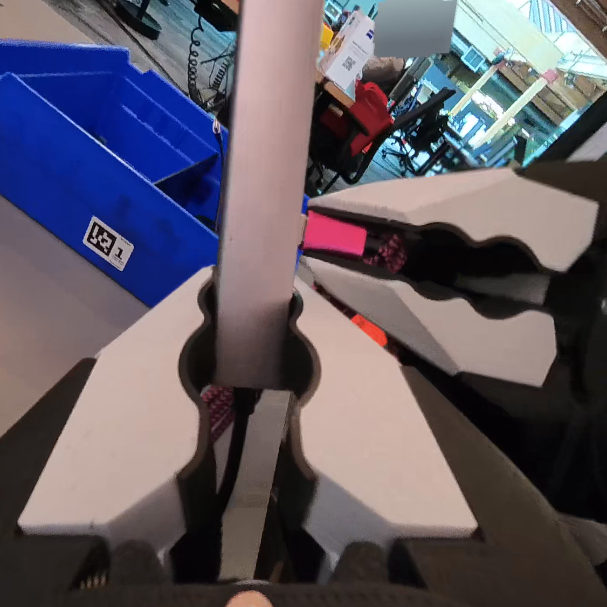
What depth does the camera see pixel (367, 269) at?
Answer: Depth: 128 millimeters.
whether pixel (363, 308) is farther from the viewer than pixel (283, 419)
Return a boolean.
Answer: false
Do you think pixel (430, 329) or pixel (207, 573) is closer to the camera?
Answer: Pixel (430, 329) is in front.
Estimate the camera's range to pixel (67, 601).
Answer: It's roughly 46 millimeters from the lens.
